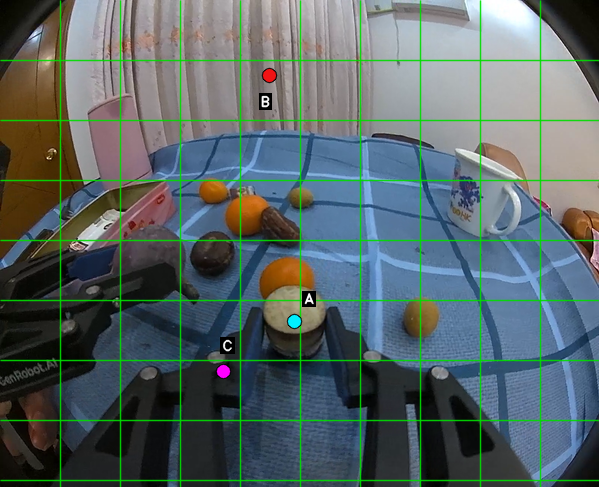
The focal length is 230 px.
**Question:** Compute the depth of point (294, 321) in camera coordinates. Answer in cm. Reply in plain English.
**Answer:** 11.1 cm, roughly.

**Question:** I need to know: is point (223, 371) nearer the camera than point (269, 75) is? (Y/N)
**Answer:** Y

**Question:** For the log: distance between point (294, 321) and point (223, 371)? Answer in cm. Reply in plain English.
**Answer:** approx 4.6 cm

